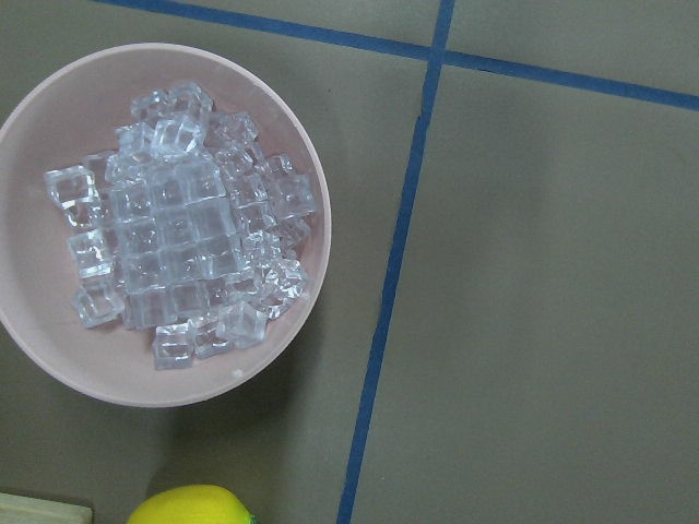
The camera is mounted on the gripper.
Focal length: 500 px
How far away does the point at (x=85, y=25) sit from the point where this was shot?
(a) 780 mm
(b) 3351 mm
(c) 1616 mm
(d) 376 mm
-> (d)
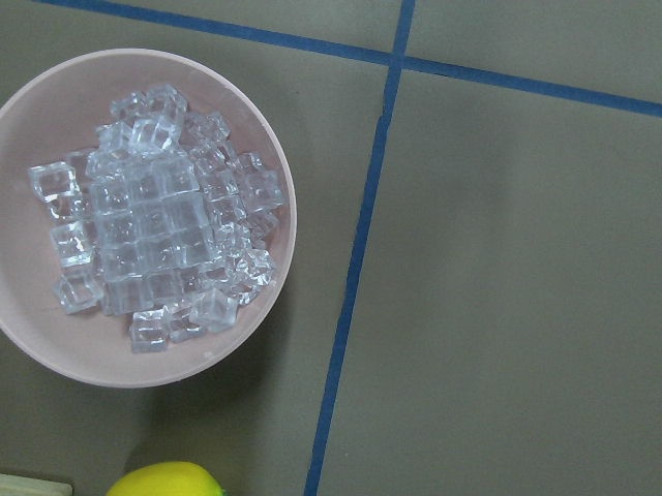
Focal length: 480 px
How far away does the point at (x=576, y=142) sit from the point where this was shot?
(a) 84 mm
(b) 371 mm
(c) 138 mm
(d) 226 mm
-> (b)
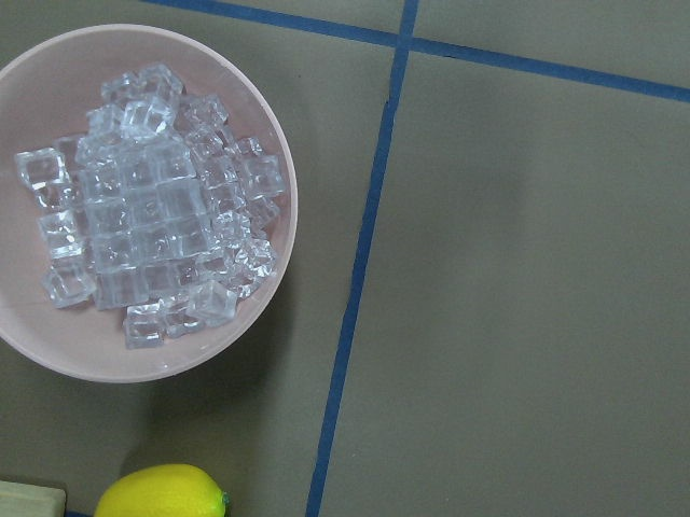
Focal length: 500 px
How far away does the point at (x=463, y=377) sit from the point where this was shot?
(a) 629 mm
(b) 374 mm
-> (b)
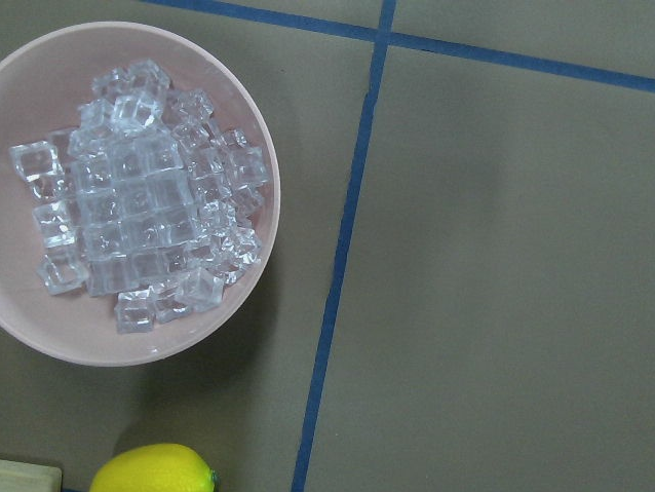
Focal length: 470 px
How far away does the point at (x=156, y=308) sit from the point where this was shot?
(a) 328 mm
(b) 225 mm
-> (a)
